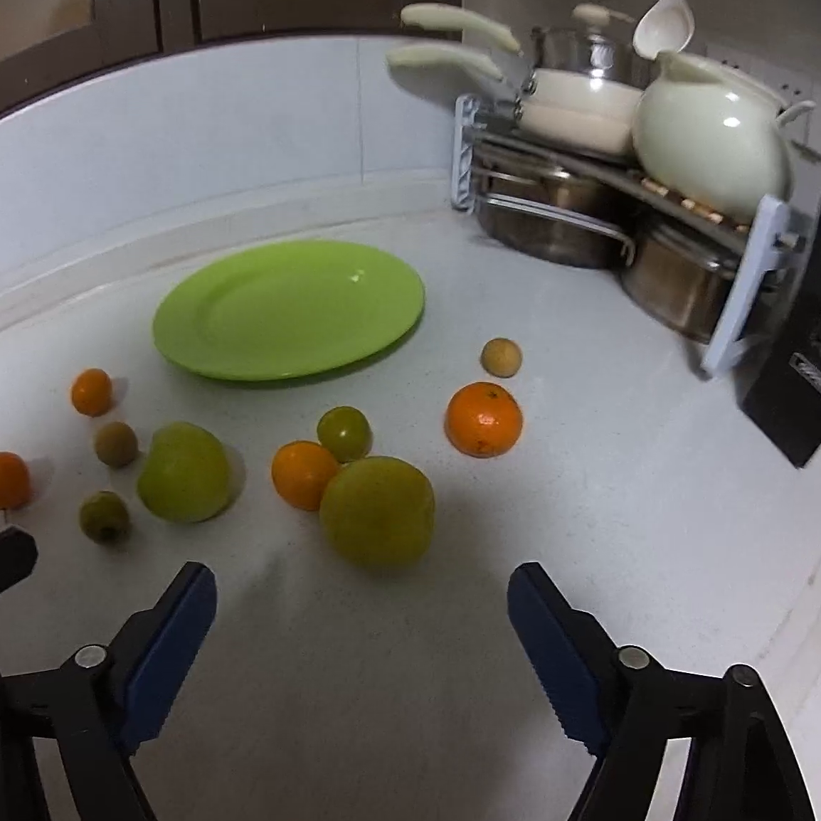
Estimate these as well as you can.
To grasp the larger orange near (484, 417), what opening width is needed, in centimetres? Around 4.3 centimetres
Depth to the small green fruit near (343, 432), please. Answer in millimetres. Around 229 millimetres
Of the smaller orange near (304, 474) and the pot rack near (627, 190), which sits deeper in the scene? The pot rack
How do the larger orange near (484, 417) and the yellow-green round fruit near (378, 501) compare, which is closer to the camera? The yellow-green round fruit
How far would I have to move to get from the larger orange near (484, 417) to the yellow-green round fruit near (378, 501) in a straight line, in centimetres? Around 8.5 centimetres
